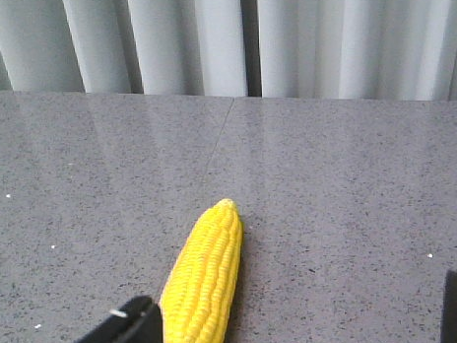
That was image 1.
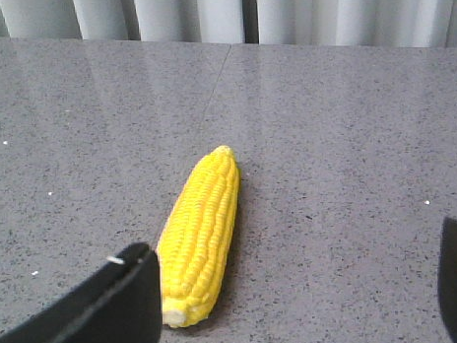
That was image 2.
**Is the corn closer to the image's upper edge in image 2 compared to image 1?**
Yes.

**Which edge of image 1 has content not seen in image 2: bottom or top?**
Top.

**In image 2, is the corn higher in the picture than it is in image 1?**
Yes.

